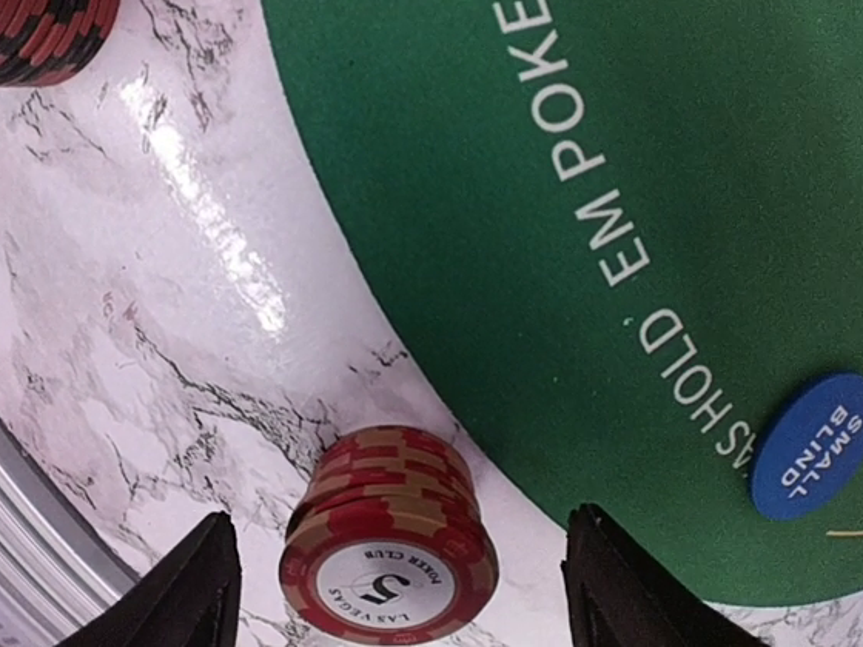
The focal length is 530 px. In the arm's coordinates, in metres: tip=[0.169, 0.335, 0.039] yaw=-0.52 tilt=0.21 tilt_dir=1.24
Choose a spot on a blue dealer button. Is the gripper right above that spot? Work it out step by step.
Blue dealer button: at (817, 445)
Spot straight below the gripper: (404, 542)
Gap right in the image ≈ 0.115 m
Gap up in the image ≈ -0.002 m
Image right, in the arm's axes = (cos(yaw), sin(yaw)) = (cos(-0.52), sin(-0.52)) = (0.868, -0.497)
Image up, in the arm's axes = (-sin(yaw), cos(yaw)) = (0.497, 0.868)
Move = gap right × image right + gap up × image up = 0.115 × (0.868, -0.497) + (-0.002) × (0.497, 0.868) = (0.099, -0.059) m
Target = tip + move = (0.169, 0.335) + (0.099, -0.059) = (0.268, 0.276) m
Distance to move = √(0.099² + (-0.059)²) = 0.115 m
Lined up (within 0.02 m)? 0.115 ≥ 0.02, so no
